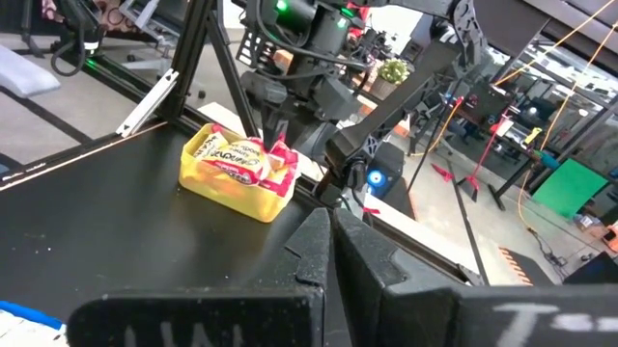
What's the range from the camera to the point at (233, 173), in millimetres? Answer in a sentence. The depth of the point at (233, 173) is 480 millimetres.
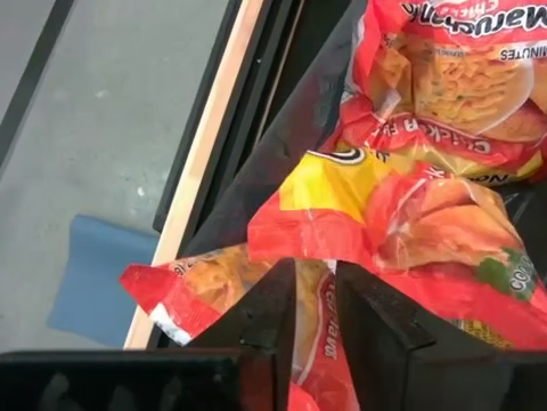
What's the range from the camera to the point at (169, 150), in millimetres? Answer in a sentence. The depth of the point at (169, 150) is 1169 millimetres.
